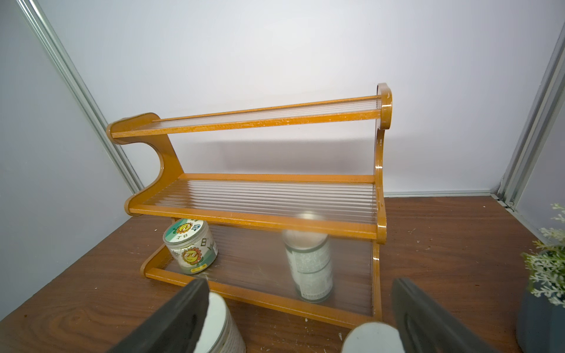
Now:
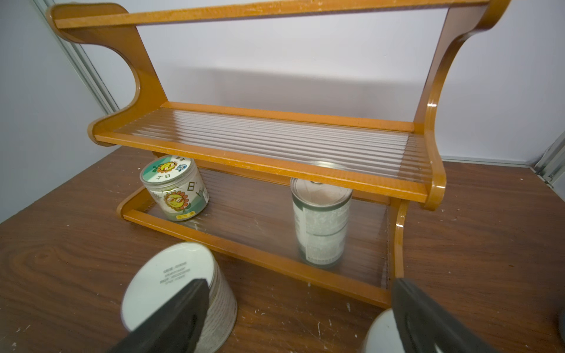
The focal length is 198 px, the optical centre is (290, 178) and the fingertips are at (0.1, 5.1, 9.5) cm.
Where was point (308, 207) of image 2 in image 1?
[296, 251]
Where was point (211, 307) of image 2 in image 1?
[224, 343]
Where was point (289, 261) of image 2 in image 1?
[288, 300]
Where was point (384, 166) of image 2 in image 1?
[350, 213]
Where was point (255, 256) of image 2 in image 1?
[259, 299]
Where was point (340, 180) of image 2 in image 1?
[316, 228]
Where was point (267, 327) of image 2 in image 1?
out of view
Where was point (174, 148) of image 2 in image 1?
[192, 213]
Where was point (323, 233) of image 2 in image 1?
[310, 271]
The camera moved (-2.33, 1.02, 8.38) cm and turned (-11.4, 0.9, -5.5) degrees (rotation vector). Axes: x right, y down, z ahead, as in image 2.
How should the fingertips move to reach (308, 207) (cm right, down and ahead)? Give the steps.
Match in image 1: (296, 251)
Lens distortion: small
Without the rotation = (296, 251) rotated by (11.4, -0.9, 5.5) degrees = (288, 209)
Parallax in x = 288 - 308 = -20 px
Pixels from centre = 288 - 290 = -2 px
Depth = (focal length * move right - pixels from centre * move ahead) / parallax = (198 * (-2.33) - (-2) * 8.38) / (-20) = (-461.34 - (-16.76)) / (-20) = -444.58 / (-20) = 22.2 cm
Right of the camera: about 1.9 cm
Down from the camera: about 3.1 cm
Offset = (right, down, depth) - fingertips = (1.9, 3.1, 22.2) - (0.1, 5.1, 9.5) = (1.8, -2.0, 12.7) cm
Between the fingers? no
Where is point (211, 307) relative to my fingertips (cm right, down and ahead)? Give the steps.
Match in image 1: (224, 343)
Lens distortion: small, but non-square pixels can throw off triangulation
Estimated depth: about 20.2 cm
Right of the camera: about -8.2 cm
Down from the camera: about 12.3 cm
Offset = (right, down, depth) - fingertips = (-8.2, 12.3, 20.2) - (0.1, 5.1, 9.5) = (-8.3, 7.2, 10.7) cm
Between the fingers? no
